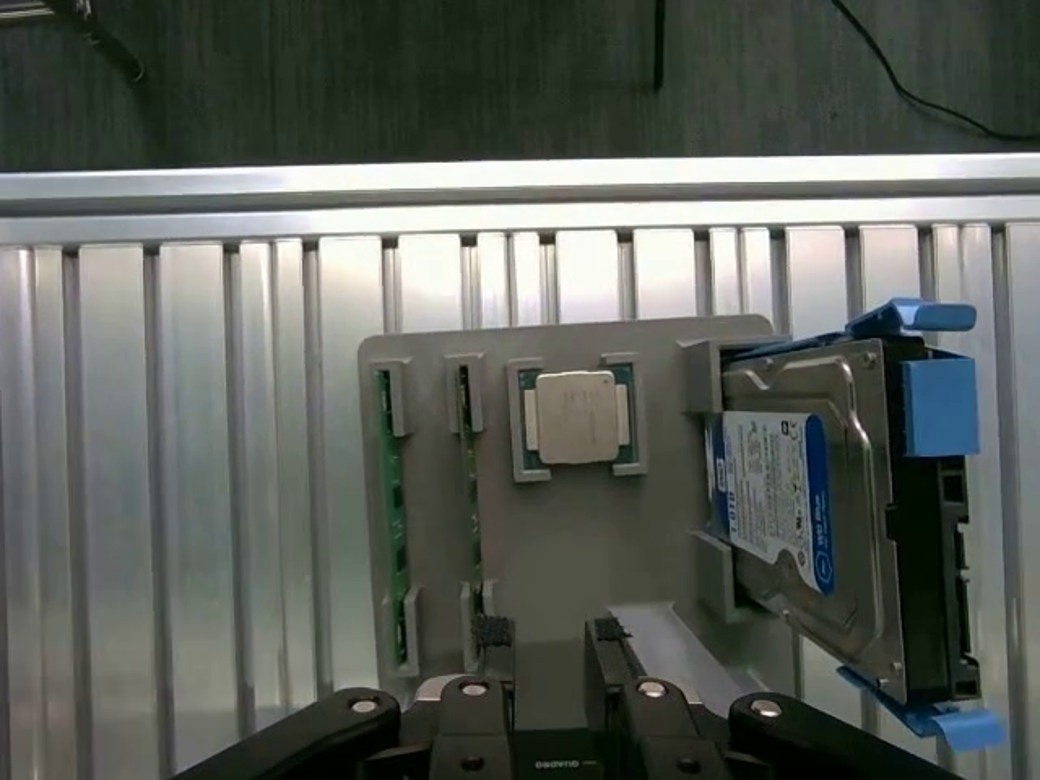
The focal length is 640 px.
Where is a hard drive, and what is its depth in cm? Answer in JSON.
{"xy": [839, 520], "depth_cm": 19.6}
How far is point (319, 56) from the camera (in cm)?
117.9
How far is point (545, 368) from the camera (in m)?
0.31
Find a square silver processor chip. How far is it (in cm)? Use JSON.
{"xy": [576, 398], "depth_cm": 30.3}
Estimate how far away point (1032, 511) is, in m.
0.34
